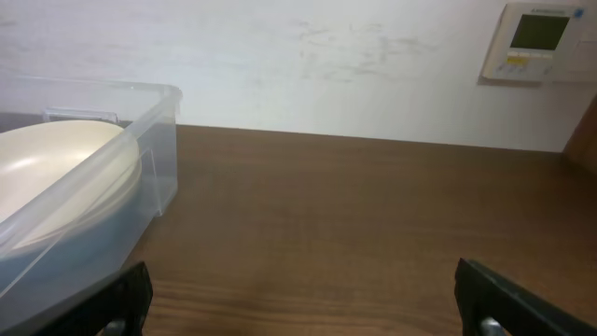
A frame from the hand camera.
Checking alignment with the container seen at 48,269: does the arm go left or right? Left.
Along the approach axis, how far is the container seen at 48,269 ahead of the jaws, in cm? 8.3 cm.
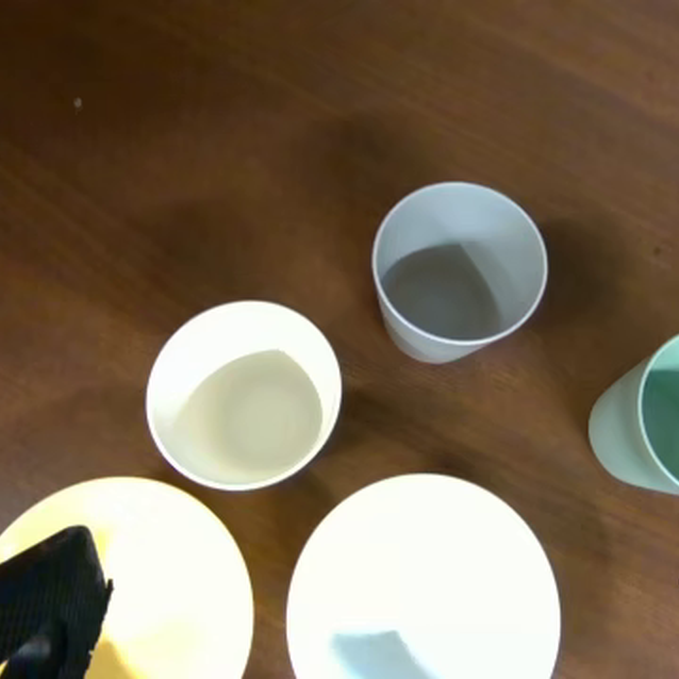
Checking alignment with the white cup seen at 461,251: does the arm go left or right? Right.
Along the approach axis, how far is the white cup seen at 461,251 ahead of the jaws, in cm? 24.8 cm.
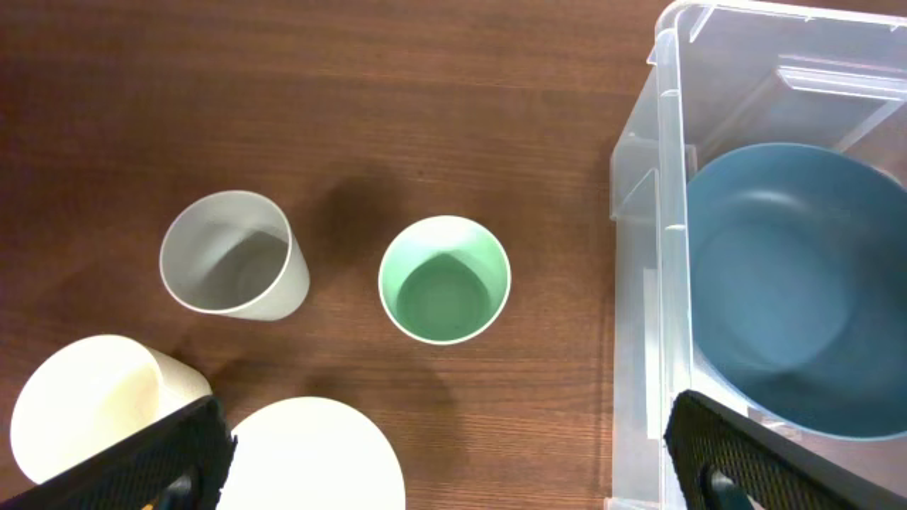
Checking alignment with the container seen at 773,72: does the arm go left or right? Right.
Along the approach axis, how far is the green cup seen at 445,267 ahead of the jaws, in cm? 23.3 cm.
